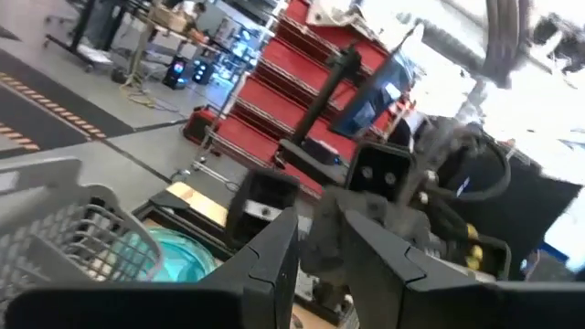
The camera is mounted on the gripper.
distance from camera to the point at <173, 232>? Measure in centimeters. 50.9 cm
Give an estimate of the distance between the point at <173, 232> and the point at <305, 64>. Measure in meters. 1.921 m
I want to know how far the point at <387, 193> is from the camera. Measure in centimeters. 23.8 cm
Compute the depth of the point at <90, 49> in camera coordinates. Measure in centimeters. 332.9 cm
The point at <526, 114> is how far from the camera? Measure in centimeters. 345.0 cm
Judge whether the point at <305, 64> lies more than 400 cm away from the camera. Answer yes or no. no
